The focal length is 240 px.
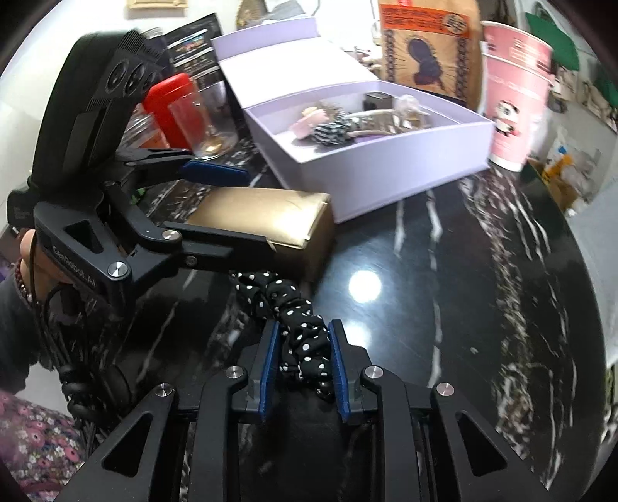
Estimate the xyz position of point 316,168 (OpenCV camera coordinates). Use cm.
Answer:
(0.7, -5.9, 14.0)

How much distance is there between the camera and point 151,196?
0.969 feet

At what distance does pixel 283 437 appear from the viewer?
98 mm

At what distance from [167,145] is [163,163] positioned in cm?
25.5

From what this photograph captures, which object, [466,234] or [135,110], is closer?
[466,234]

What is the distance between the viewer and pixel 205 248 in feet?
0.301

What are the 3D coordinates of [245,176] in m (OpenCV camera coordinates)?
(-0.048, -0.071, 0.181)

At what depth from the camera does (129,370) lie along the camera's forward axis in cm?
13.3

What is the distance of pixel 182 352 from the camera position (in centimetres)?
13.7

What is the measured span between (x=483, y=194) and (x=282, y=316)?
0.211 metres

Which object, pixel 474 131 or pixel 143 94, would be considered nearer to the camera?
pixel 143 94

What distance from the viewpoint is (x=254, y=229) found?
135mm

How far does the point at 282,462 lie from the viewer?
8.9 cm

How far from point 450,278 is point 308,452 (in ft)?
0.431

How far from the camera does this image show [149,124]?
262 millimetres

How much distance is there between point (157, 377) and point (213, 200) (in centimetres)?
13.3

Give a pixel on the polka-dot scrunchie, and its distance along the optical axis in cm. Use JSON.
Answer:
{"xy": [297, 332], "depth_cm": 10.7}

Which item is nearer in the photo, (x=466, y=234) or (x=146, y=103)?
(x=466, y=234)
